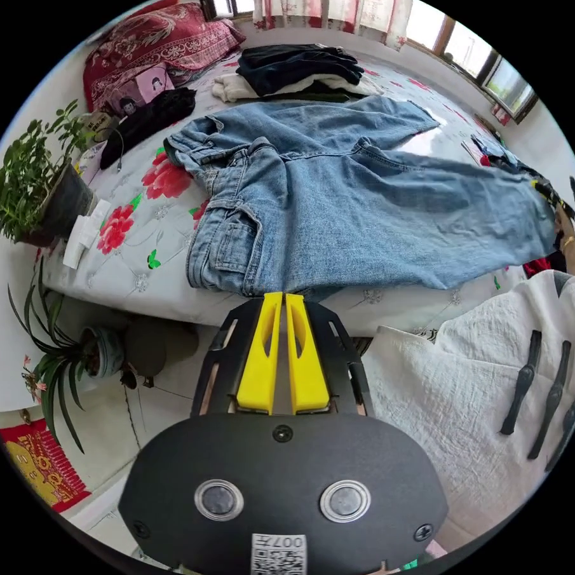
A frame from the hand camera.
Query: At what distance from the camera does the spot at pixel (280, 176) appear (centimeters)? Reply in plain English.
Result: The camera is 26 centimetres from the spot at pixel (280, 176).
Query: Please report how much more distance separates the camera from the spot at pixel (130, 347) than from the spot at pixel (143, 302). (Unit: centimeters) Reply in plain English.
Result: 33 centimetres, approximately.
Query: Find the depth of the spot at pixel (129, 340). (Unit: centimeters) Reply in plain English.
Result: Around 62 centimetres.
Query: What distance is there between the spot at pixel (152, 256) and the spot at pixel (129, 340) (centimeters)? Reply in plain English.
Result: Just about 66 centimetres.
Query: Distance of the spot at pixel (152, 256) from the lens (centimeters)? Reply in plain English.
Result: Maybe 29 centimetres.
